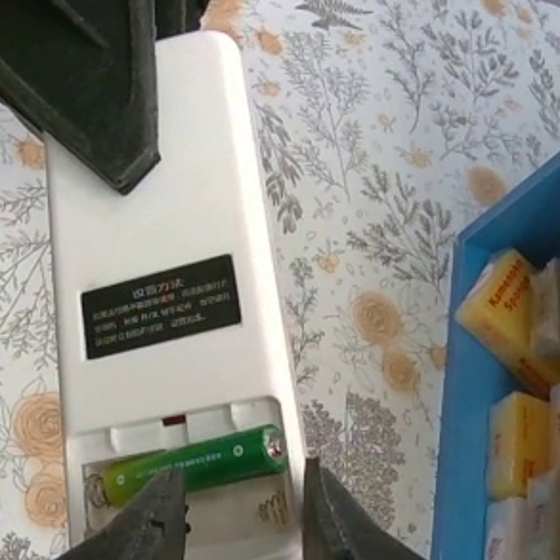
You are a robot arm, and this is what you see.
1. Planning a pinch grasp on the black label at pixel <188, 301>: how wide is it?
0.015 m
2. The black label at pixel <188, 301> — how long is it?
0.036 m
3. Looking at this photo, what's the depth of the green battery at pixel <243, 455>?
0.154 m
